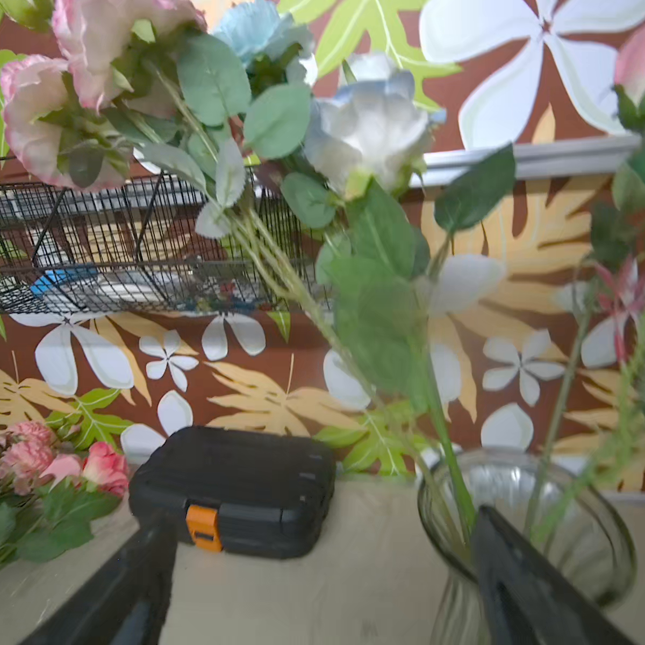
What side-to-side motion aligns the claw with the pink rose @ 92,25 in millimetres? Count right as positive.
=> -104
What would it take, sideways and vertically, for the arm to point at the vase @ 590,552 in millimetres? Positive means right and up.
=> 127, -81
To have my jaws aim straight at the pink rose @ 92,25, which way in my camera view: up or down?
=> up
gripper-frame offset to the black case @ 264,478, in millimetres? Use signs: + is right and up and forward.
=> -71, -264, 249
